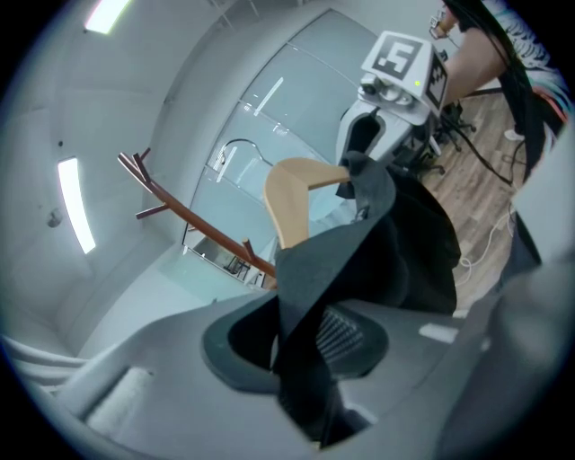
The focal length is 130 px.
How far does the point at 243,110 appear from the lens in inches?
59.42

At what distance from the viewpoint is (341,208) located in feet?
3.779

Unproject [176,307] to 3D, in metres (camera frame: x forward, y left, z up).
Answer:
(1.865, 2.089, -1.458)

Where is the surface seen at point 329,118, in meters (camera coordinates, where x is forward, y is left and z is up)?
(1.504, -0.539, 1.512)

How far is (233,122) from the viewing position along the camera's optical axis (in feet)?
5.216

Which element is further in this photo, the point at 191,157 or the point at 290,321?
the point at 191,157

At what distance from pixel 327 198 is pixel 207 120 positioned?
83.34 inches

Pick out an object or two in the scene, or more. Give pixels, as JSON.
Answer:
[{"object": "cloth", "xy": [305, 270]}]

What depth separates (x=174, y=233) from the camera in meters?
2.579

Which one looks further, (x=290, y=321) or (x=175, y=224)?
(x=175, y=224)

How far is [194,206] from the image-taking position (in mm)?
2252

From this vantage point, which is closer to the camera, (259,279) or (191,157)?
(191,157)

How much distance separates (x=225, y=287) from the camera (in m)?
2.806

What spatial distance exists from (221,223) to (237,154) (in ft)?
4.183

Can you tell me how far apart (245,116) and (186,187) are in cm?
159.4

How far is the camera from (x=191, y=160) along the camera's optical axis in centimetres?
183.7

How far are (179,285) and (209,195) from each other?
1.909 meters

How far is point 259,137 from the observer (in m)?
1.690
